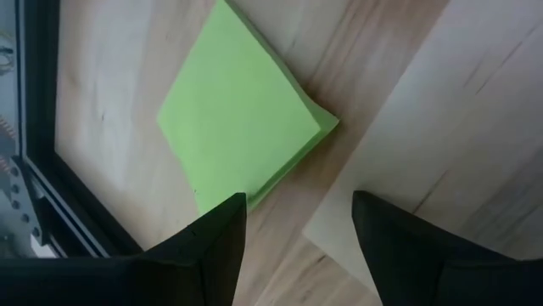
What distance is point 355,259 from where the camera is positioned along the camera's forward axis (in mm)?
118

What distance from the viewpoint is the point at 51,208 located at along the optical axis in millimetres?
236

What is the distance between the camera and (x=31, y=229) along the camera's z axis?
0.828 ft

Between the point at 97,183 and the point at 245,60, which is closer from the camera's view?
the point at 245,60

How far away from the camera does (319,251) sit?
127 mm

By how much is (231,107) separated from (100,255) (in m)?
0.163

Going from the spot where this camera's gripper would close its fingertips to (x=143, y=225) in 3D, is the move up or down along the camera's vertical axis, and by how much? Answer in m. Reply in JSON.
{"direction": "down", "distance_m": 0.031}

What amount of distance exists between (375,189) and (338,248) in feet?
0.108

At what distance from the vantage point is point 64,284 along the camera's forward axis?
36 millimetres

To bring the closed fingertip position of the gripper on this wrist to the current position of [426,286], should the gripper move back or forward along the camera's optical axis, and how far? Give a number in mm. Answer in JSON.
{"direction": "back", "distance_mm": 47}

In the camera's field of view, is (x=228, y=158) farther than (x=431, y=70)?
Yes

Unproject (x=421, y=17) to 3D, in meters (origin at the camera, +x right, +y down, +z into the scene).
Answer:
(0.049, -0.046, 0.090)

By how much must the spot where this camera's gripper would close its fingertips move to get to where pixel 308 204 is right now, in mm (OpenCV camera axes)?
(5, 3, 16)

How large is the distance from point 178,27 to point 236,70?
5.4cm

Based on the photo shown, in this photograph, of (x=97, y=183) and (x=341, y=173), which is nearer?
(x=341, y=173)

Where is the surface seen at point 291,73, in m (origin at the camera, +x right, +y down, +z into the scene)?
(0.007, -0.035, 0.118)

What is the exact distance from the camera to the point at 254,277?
151mm

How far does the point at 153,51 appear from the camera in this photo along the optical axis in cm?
16.0

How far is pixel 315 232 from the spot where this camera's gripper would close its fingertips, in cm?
2.4

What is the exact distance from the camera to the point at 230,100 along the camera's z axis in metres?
0.124

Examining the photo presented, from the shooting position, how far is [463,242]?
6.5 cm

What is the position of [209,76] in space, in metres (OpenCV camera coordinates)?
(-0.030, -0.037, 0.129)

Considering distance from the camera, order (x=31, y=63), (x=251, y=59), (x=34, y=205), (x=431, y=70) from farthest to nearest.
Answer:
1. (x=34, y=205)
2. (x=31, y=63)
3. (x=251, y=59)
4. (x=431, y=70)

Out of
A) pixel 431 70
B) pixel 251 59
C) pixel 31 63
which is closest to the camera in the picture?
pixel 431 70

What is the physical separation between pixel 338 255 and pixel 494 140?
7.3 centimetres

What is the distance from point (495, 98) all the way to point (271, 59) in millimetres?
77

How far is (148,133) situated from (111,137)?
44mm
